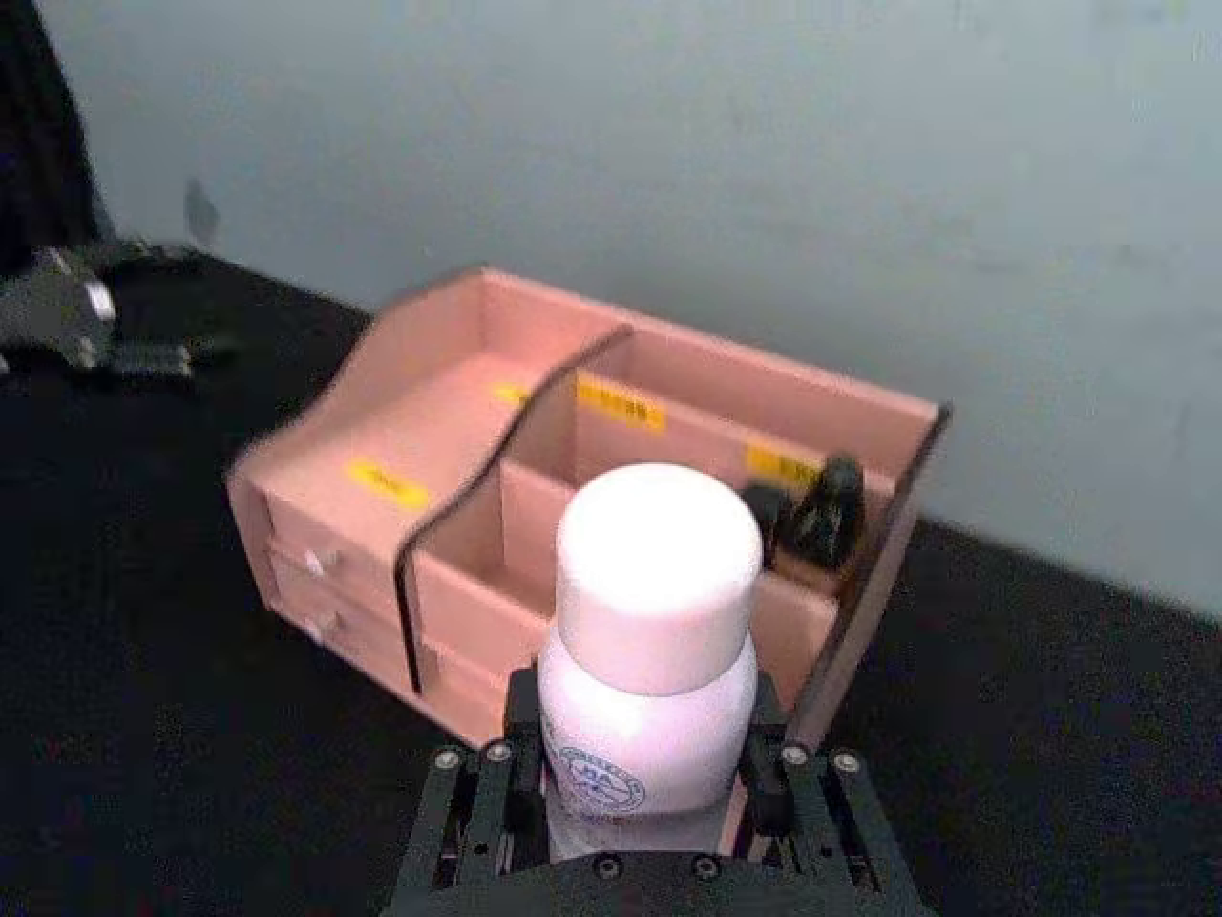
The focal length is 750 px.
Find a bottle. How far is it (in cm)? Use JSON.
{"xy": [646, 660], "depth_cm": 11.6}
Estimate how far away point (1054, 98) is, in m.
0.359
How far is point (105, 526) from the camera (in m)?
0.448
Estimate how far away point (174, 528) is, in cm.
45.0
